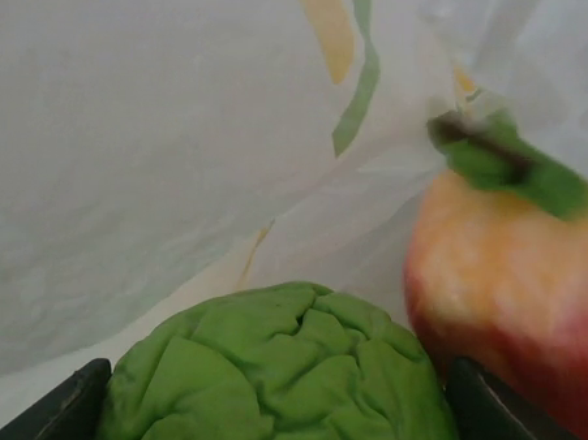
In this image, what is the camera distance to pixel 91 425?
82 mm

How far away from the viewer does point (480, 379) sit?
83 mm

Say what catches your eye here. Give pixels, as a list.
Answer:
- wrinkled green fruit [279, 409]
- red-orange apple [553, 318]

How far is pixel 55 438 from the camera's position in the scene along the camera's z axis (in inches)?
2.74

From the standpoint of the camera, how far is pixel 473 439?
84 mm

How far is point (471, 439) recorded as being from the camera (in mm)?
85

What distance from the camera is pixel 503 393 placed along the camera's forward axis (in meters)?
0.079

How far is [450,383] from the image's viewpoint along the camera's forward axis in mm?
94
